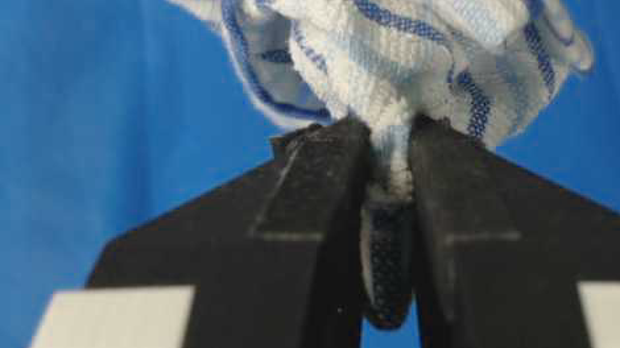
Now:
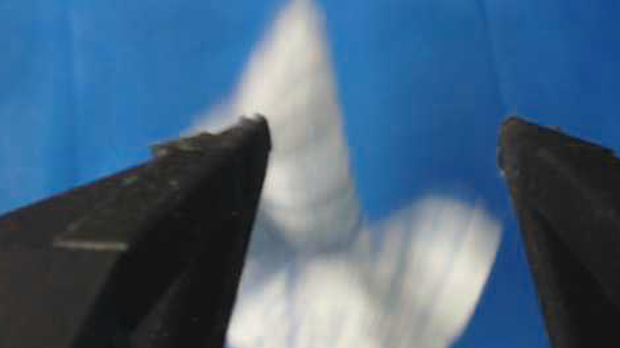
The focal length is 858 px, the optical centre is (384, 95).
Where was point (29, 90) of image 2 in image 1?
[101, 71]
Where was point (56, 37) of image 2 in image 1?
[130, 16]
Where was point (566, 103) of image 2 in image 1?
out of view
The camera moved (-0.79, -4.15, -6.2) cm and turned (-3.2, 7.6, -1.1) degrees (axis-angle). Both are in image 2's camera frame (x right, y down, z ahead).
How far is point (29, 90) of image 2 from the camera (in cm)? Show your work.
In image 1: (101, 71)
Lens distortion: small
Corrected for the turn = (101, 71) rotated by (3.2, -7.6, 1.1) degrees = (-32, 13)
Shift in y = 13 − 90 = -77 px
Pixels from centre = 13 − 95 = -82 px
Depth = (focal length × move down − pixels from centre × move ahead) ÷ shift = (858 × (-4.15) − (-82) × (-6.2)) ÷ (-77) = (-3560.7 − 508.4) ÷ (-77) = -4069.1 ÷ (-77) = 52.8 cm
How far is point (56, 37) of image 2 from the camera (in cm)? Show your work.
In image 1: (130, 16)
Lens distortion: small
Corrected for the turn = (130, 16) rotated by (3.2, -7.6, 1.1) degrees = (0, -44)
Shift in y = -44 − 37 = -81 px
Pixels from centre = -44 − 95 = -139 px
Depth = (focal length × move down − pixels from centre × move ahead) ÷ shift = (858 × (-4.15) − (-139) × (-6.2)) ÷ (-81) = (-3560.7 − 861.8) ÷ (-81) = -4422.5 ÷ (-81) = 54.6 cm
